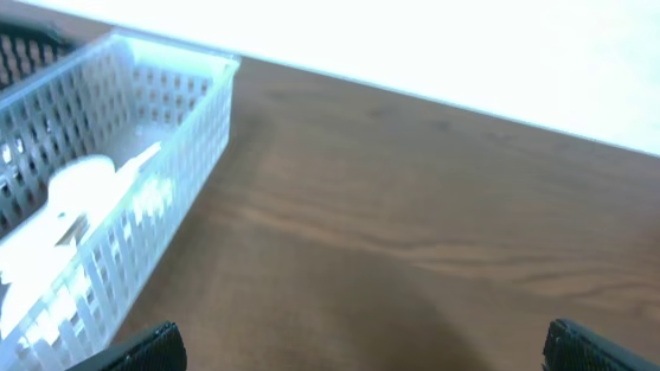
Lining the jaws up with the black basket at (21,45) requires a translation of 312 mm to the left and 64 mm up.
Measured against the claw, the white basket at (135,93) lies left.
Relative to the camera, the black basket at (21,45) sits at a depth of 353 mm.
